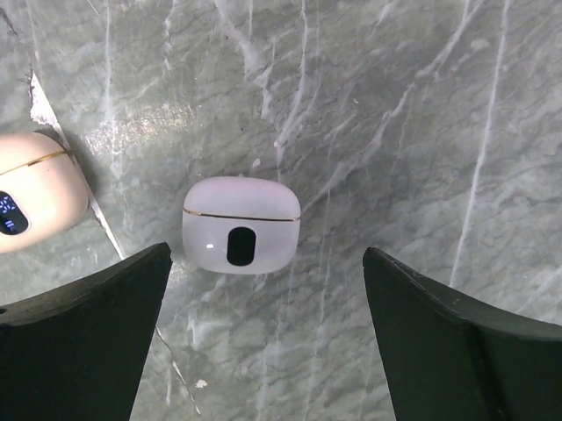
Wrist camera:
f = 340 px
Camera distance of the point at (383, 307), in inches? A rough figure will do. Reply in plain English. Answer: 5 inches from the camera.
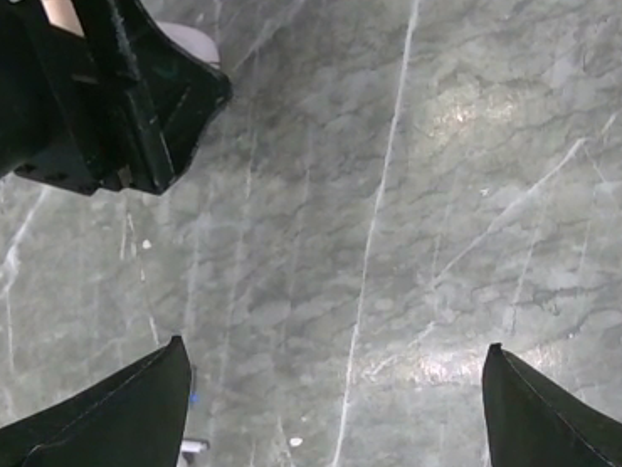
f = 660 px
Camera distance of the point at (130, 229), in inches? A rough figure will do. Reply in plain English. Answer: 16 inches from the camera.
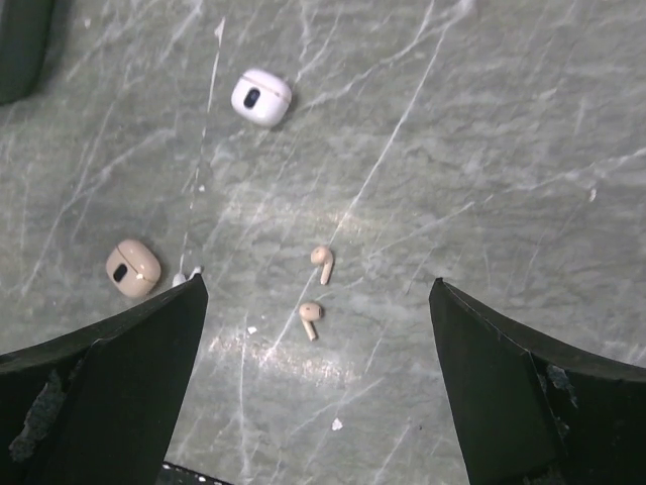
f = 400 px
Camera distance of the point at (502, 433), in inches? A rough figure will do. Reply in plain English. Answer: 3 inches from the camera.
